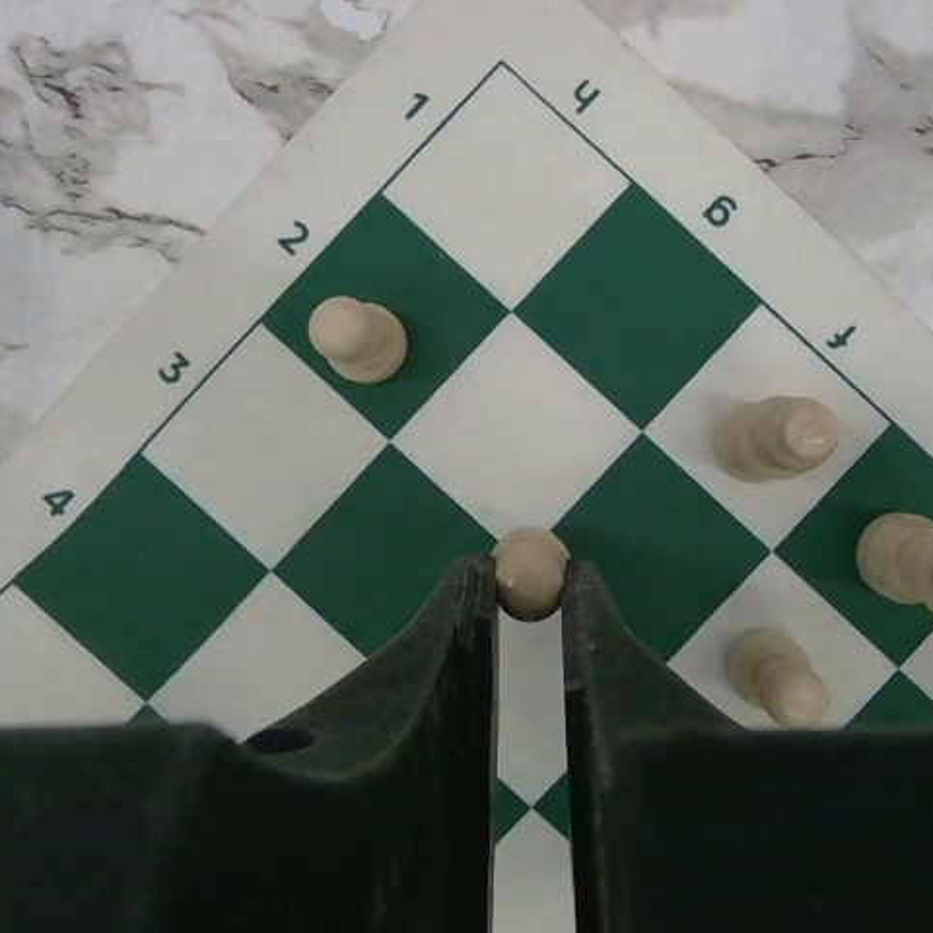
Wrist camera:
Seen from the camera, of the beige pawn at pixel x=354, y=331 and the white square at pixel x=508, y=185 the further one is the white square.
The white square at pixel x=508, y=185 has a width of 3.6 cm.
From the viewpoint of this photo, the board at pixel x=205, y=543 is 17.7 cm away.
